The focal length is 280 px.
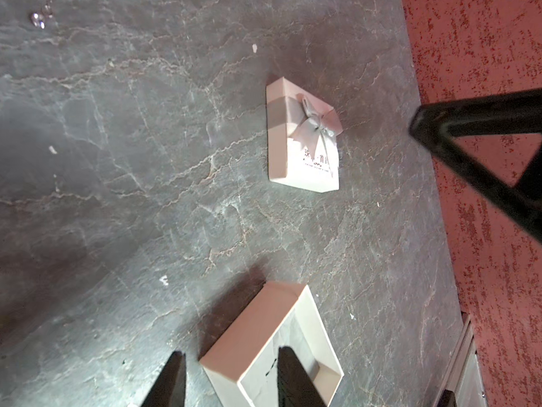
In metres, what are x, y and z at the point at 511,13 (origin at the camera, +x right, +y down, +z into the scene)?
(0.382, -0.287, 0.514)

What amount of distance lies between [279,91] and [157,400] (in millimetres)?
204

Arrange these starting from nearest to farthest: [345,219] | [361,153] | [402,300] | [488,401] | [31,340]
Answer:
[31,340], [345,219], [361,153], [402,300], [488,401]

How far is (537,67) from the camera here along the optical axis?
508mm

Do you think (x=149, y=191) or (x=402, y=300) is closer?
(x=149, y=191)

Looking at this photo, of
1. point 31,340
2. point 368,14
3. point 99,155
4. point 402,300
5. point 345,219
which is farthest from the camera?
point 368,14

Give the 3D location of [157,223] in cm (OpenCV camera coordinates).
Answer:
(-6.3, 1.0, 14.7)

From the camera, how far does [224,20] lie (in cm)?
20.5

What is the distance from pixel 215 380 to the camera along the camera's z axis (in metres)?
0.153

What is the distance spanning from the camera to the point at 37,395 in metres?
0.100

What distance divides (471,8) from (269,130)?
53.4cm

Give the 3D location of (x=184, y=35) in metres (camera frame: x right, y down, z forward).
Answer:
(-0.057, -0.102, 0.176)

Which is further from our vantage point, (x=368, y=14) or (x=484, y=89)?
(x=484, y=89)

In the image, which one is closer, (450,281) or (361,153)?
(361,153)

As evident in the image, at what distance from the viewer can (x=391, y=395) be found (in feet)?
1.094

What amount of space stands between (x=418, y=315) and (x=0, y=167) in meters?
0.477

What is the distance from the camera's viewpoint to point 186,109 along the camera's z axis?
0.561 ft

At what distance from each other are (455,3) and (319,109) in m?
0.488

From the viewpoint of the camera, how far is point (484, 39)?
0.537 m

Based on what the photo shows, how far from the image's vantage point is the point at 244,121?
208 mm

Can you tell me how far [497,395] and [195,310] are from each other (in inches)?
29.07

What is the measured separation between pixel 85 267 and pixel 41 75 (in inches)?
3.29

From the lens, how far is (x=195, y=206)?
167 millimetres
